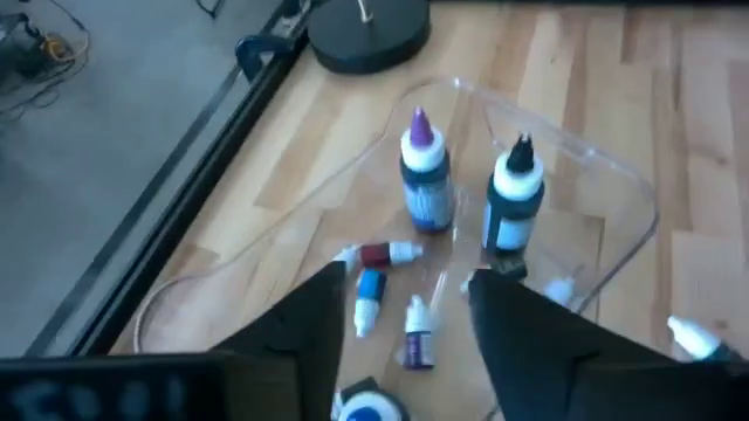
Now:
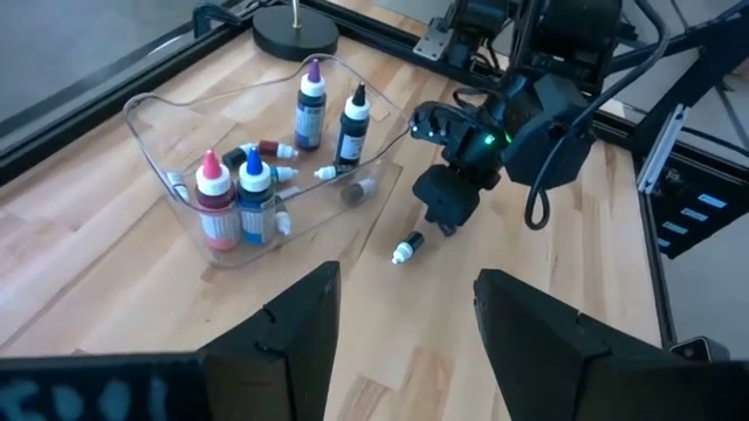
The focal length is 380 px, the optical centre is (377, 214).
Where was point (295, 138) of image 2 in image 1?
[412, 222]
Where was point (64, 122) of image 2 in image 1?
[120, 285]
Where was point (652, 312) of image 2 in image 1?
out of view
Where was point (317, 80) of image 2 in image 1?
[429, 140]
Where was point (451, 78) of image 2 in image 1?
[629, 8]
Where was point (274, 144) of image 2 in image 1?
[383, 247]
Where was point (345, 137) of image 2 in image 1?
[503, 223]
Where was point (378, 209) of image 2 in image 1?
hidden
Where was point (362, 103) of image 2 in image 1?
[528, 168]
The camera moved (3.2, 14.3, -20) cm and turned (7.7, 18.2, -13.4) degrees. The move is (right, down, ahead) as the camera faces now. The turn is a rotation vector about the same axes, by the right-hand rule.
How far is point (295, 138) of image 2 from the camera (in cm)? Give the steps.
Match in image 1: (412, 222)
Lens distortion: small
Corrected for the turn = (412, 222) rotated by (-7.7, -18.2, 13.4) degrees = (281, 268)
Parallax in y = 268 - 138 = 130 px
Pixels from centre = 268 - 214 = 54 px
Depth = (focal length · move down - pixels from centre · move ahead) / parallax = (380 · 14.3 - 54 · (-20)) / 130 = (5434 - (-1080)) / 130 = 6514 / 130 = 50.1 cm
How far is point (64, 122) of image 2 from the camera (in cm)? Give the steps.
Match in image 1: (120, 285)
Lens distortion: small
Corrected for the turn = (120, 285) rotated by (-7.7, -18.2, 13.4) degrees = (-150, 271)
Parallax in x = -150 - 64 = -214 px
Pixels from centre = -150 - 377 = -527 px
Depth = (focal length · move right - pixels from centre · move ahead) / parallax = (380 · 3.2 - (-527) · (-20)) / (-214) = (1216 - 10540) / (-214) = -9324 / (-214) = 43.6 cm
